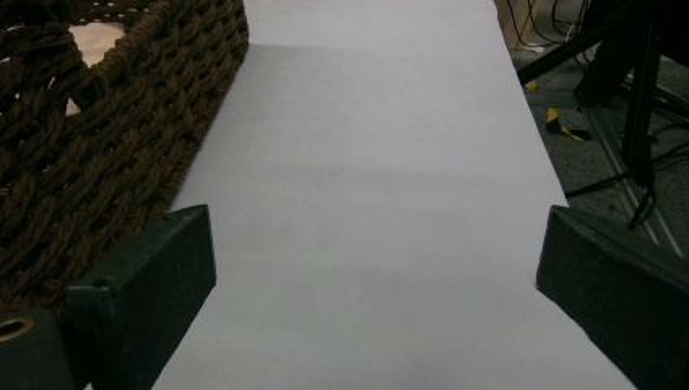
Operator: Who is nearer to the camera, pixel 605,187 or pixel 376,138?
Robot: Pixel 376,138
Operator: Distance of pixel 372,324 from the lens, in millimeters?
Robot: Roughly 144 mm
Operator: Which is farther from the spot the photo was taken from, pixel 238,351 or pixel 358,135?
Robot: Pixel 358,135
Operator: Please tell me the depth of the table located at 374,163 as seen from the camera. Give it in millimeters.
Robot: Roughly 201 mm
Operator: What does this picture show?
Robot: It shows your open gripper above an empty stretch of white surface, with brown wickerwork on the left and black equipment and cables on the floor to the right.
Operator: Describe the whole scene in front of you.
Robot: Your two dark gripper fingers are open over a plain white surface, with nothing between them. A brown woven item stands along the left side, with something pale showing through a gap in it. On the right, past the edge of the surface, there are black stands, cables and a bit of yellow and black tape on a grey floor.
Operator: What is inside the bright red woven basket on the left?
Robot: The woven basket is dark brown, not red.
